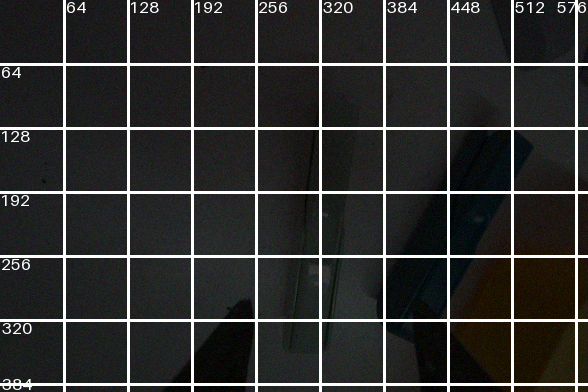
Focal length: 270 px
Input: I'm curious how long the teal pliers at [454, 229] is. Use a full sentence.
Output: Tip to tip, the teal pliers at [454, 229] measures about 13.8 centimetres.
